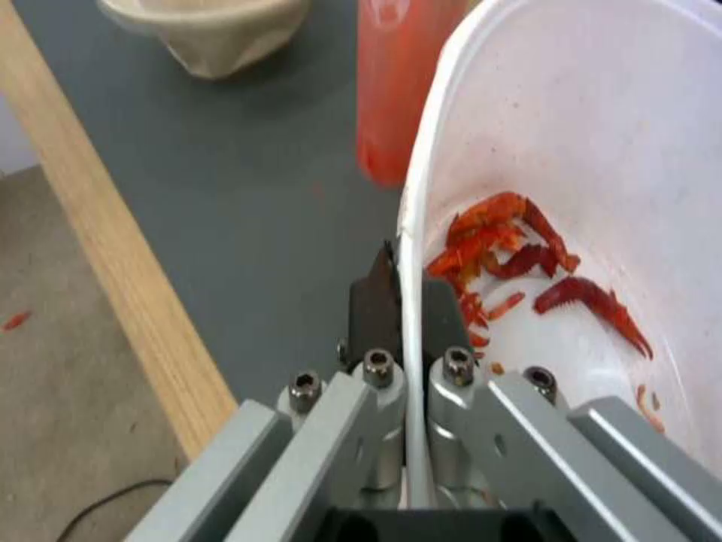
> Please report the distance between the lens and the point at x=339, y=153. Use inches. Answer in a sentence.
The range from the camera to the point at x=339, y=153 is 13.3 inches.
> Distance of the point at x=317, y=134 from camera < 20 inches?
Yes
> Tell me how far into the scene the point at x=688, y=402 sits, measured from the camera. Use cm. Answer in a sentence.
Measured from the camera, the point at x=688, y=402 is 20.2 centimetres away.
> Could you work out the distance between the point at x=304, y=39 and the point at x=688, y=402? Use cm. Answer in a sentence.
The 3D distance between the point at x=304, y=39 and the point at x=688, y=402 comes to 40.0 centimetres.
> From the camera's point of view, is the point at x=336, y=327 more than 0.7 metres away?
No
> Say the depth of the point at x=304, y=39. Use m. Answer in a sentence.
Relative to the camera, the point at x=304, y=39 sits at a depth of 0.399 metres.
